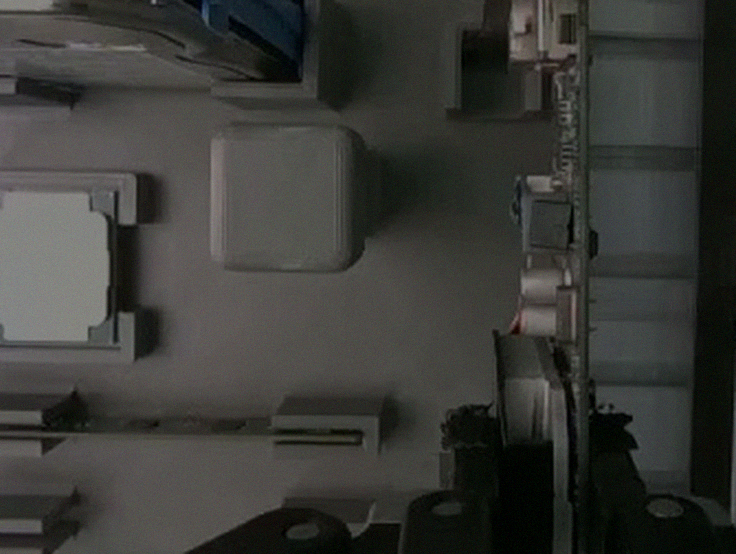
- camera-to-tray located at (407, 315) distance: 313 mm
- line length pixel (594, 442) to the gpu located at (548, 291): 27 mm
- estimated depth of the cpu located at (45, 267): 310 mm
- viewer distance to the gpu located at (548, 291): 151 mm
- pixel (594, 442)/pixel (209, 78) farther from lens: pixel (209, 78)
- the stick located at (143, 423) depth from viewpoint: 322 mm
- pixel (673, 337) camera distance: 304 mm
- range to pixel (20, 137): 320 mm
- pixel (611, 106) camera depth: 299 mm
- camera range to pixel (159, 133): 315 mm
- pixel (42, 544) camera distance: 316 mm
